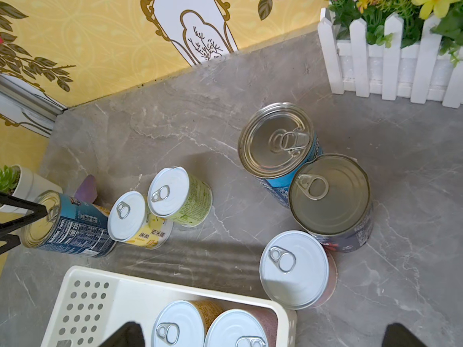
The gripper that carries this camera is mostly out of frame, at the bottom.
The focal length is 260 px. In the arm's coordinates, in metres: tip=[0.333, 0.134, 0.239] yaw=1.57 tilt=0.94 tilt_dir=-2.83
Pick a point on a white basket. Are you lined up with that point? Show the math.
White basket: pixel (132, 298)
Spot straight below the gripper: (338, 320)
Offset right in the image ≈ -0.318 m
Offset up in the image ≈ 0.024 m
Image right, in the arm's axes = (cos(yaw), sin(yaw)) = (cos(1.57), sin(1.57)) = (0.001, 1.000)
Image up, in the arm's axes = (-sin(yaw), cos(yaw)) = (-1.000, 0.001)
Move = offset right * image right + offset up * image up = -0.318 * (0.001, 1.000) + 0.024 * (-1.000, 0.001) = (-0.024, -0.318) m
Target = tip + move = (0.333, 0.134) + (-0.024, -0.318) = (0.309, -0.184) m
Length of the move = sqrt((-0.024)^2 + (-0.318)^2) = 0.319 m
Lined up (within 0.02 m)? 0.319 >= 0.02, so no
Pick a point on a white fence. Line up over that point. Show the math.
White fence: pixel (411, 72)
Spot straight below the gripper: (338, 320)
Offset right in the image ≈ 0.121 m
Offset up in the image ≈ 0.256 m
Image right, in the arm's axes = (cos(yaw), sin(yaw)) = (cos(1.57), sin(1.57)) = (0.001, 1.000)
Image up, in the arm's axes = (-sin(yaw), cos(yaw)) = (-1.000, 0.001)
Move = offset right * image right + offset up * image up = 0.121 * (0.001, 1.000) + 0.256 * (-1.000, 0.001) = (-0.256, 0.121) m
Target = tip + move = (0.333, 0.134) + (-0.256, 0.121) = (0.077, 0.255) m
Length of the move = sqrt((-0.256)^2 + 0.121^2) = 0.283 m
Already lined up (within 0.02 m)? 0.283 >= 0.02, so no
